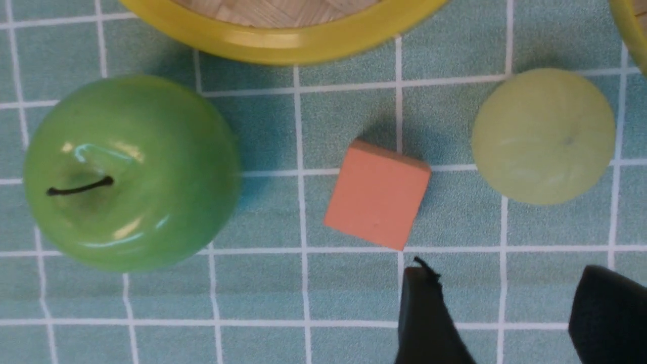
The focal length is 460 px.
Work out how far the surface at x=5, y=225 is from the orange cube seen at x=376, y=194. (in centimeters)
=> 20 cm
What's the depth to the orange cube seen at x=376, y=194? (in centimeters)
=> 19 cm
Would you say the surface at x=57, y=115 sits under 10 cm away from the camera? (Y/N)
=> N
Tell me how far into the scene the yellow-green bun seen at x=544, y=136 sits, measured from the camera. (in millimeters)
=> 175 mm
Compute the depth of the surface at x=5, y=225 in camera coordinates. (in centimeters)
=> 24 cm
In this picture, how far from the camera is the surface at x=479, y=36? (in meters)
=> 0.20 m
